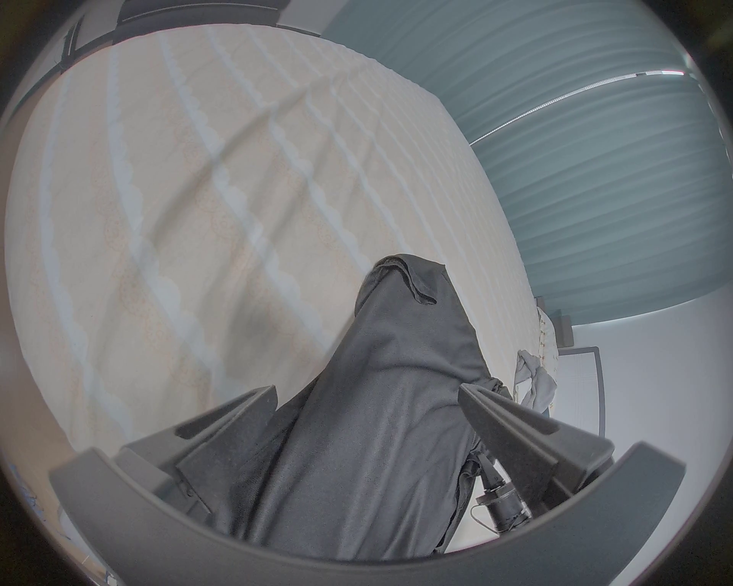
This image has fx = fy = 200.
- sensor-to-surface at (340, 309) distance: 16.9 centimetres.
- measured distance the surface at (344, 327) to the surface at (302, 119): 23.7 centimetres.
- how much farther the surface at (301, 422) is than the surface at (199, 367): 2.6 centimetres.
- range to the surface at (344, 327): 16.8 centimetres.
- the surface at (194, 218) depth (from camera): 10.5 centimetres.
